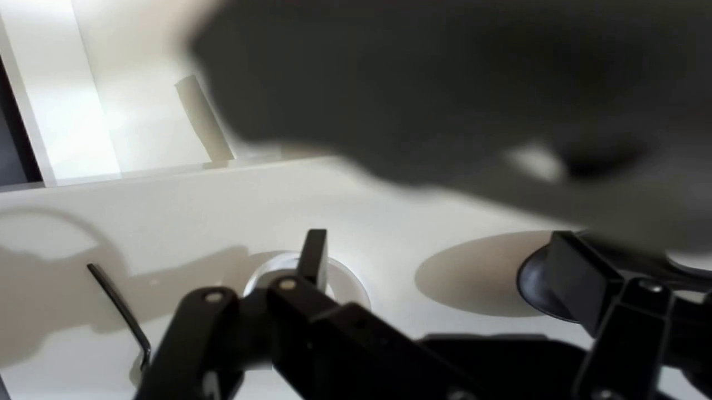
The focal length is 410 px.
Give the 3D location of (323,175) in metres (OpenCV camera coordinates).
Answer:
(-0.022, -0.016, 0.277)

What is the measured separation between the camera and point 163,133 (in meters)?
0.436

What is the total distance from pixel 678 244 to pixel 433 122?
175 millimetres

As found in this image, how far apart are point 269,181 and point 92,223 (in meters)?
0.143

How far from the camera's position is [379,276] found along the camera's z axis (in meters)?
0.292

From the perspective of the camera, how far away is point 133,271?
314mm

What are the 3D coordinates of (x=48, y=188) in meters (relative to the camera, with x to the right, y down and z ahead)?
(-0.227, -0.009, 0.305)

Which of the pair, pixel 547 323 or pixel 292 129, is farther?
pixel 292 129

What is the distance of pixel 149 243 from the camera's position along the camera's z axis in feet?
1.004

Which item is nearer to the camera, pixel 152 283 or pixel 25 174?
pixel 152 283

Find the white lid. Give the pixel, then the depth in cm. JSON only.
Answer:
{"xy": [349, 281], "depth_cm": 29.2}

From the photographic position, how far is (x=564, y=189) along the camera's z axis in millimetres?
261

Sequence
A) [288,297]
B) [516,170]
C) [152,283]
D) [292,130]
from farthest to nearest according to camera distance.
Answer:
1. [292,130]
2. [152,283]
3. [516,170]
4. [288,297]

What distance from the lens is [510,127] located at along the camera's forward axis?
0.841 feet

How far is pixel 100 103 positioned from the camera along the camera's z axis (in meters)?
0.436

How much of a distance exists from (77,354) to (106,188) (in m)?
0.152

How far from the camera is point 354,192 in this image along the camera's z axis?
0.911ft

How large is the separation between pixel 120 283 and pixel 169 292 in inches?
1.55
